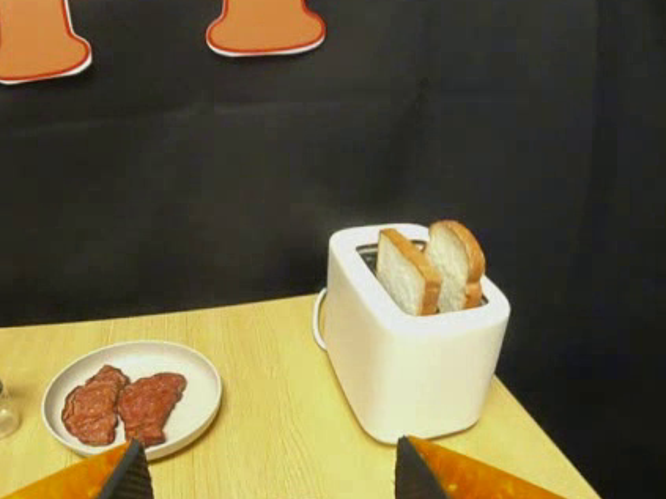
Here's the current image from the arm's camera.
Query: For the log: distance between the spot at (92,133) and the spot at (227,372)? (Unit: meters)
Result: 0.415
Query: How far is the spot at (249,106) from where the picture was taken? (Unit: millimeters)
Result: 678
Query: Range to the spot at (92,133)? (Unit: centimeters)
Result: 63.1
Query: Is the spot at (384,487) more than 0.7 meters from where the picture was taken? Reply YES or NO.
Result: NO
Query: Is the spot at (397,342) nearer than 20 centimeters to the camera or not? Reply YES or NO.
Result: NO
